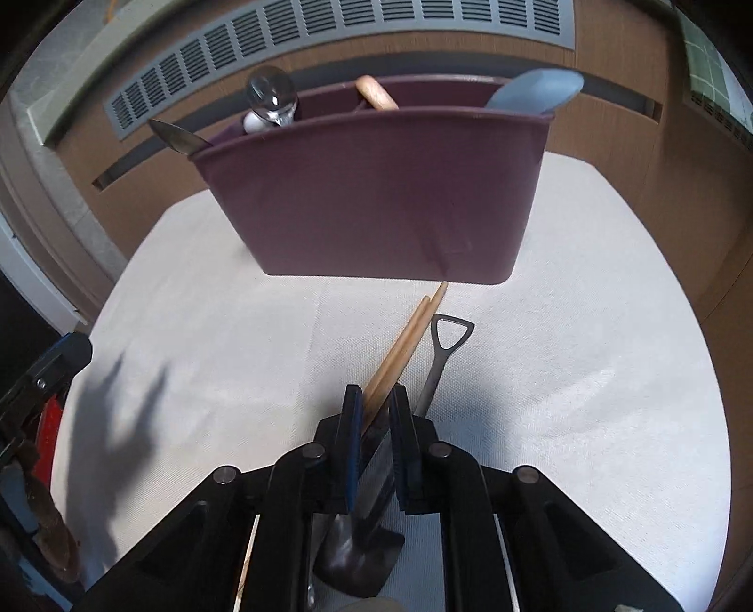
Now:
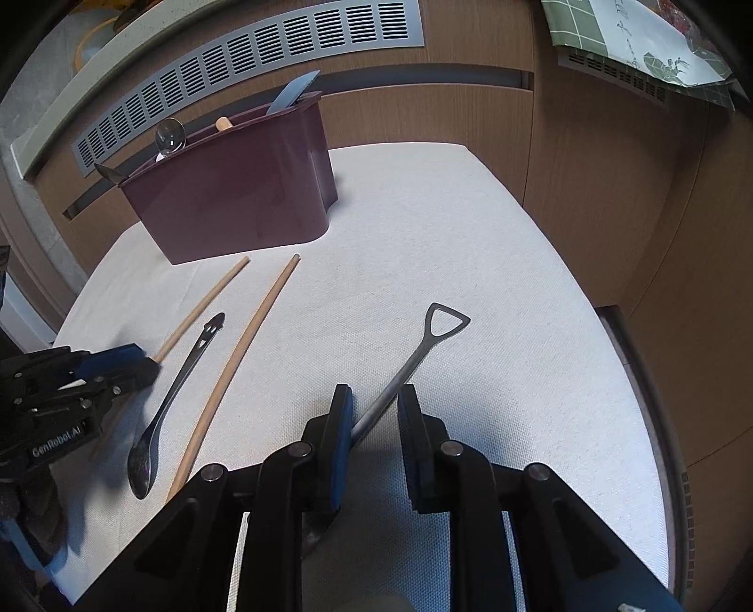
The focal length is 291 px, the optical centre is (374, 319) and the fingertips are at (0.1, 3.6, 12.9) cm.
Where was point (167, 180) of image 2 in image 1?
[275, 159]
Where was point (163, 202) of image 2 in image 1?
[262, 188]
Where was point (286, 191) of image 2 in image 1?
[500, 214]
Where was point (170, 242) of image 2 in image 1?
[266, 244]
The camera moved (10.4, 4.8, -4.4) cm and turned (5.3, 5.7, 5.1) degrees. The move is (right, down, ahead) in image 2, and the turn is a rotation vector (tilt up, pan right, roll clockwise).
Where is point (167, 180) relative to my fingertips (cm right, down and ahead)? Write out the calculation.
Same point in image 1: (275, 159)
Lens distortion: too large to triangulate
Estimated depth: about 16.1 cm
Right of the camera: about -15.9 cm
Down from the camera: about -10.7 cm
From the fingertips = (right, down, depth) - fingertips = (-15.9, -10.7, 16.1) - (0.1, 3.6, 12.9) = (-16.0, -14.3, 3.2) cm
Between the fingers? no
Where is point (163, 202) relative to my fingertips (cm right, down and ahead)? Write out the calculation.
Same point in image 1: (262, 188)
Lens distortion: too large to triangulate
Estimated depth: about 17.7 cm
Right of the camera: about -17.4 cm
Down from the camera: about -9.7 cm
From the fingertips = (right, down, depth) - fingertips = (-17.4, -9.7, 17.7) - (0.1, 3.6, 12.9) = (-17.5, -13.3, 4.8) cm
Between the fingers? no
